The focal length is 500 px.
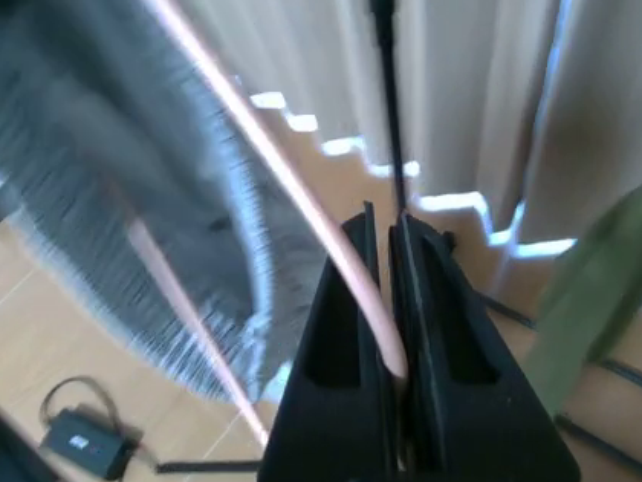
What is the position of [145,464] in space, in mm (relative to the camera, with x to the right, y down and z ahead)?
(-408, 522, 1165)

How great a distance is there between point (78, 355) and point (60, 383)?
0.263 ft

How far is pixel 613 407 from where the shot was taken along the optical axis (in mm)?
942

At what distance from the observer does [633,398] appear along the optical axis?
0.94 meters

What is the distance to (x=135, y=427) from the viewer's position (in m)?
1.21

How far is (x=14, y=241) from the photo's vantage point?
1.56 m

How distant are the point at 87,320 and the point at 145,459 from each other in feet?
1.40

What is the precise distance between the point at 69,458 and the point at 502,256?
1.10 meters

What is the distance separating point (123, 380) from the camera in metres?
1.27

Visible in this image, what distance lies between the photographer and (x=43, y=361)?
1.35m

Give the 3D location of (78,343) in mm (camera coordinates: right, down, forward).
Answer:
(-645, 273, 1345)

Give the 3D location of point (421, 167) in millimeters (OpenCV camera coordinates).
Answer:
(203, -149, 1000)

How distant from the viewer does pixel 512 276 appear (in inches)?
40.24

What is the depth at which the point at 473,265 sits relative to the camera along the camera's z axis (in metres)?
1.05

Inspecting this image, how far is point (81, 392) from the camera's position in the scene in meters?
1.28
